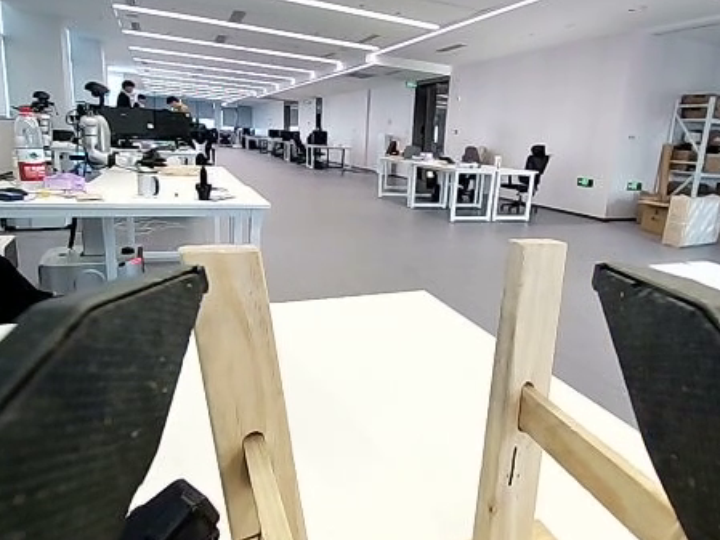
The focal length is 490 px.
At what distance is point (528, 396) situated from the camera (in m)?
0.283

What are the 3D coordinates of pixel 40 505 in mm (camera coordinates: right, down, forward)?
(-42, 31, 69)

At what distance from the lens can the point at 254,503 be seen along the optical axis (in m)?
0.217

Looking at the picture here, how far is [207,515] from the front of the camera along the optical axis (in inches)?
8.24

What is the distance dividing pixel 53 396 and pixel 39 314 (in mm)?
12

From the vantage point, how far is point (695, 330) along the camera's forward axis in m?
0.066

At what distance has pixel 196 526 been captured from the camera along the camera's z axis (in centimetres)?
20.4

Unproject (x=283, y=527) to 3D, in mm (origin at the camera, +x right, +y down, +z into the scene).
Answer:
(-28, 94, 185)

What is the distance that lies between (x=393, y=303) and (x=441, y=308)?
0.284 ft

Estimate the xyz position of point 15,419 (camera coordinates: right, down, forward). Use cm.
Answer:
(-4.3, 1.9, 6.5)

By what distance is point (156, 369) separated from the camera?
0.085m

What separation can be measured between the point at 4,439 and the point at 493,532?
12.34 inches

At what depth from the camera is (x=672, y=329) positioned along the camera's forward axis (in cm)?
7.0

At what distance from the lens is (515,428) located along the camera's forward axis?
297mm

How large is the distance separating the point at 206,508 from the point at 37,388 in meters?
0.165

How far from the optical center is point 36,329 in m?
0.070
